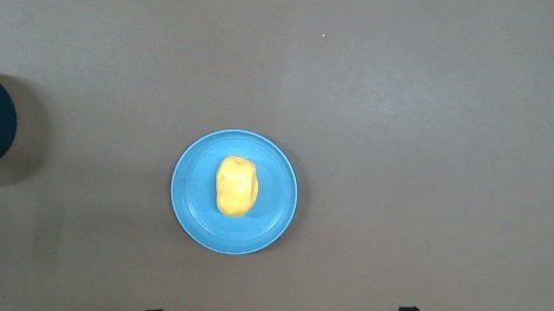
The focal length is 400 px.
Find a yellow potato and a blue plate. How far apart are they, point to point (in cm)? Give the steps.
Yellow potato: at (237, 183), depth ≈ 58.9 cm
Blue plate: at (248, 234), depth ≈ 63.9 cm
Offset across the image ≈ 8.4 cm
Depth offset = 63.9 − 58.9 = 5.0 cm
Total distance = √(offset across the image² + depth offset²) = √(8.4² + 5.0²) = 9.8 cm
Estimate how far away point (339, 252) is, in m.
0.654
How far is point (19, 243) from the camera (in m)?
0.651
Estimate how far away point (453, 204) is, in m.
0.646
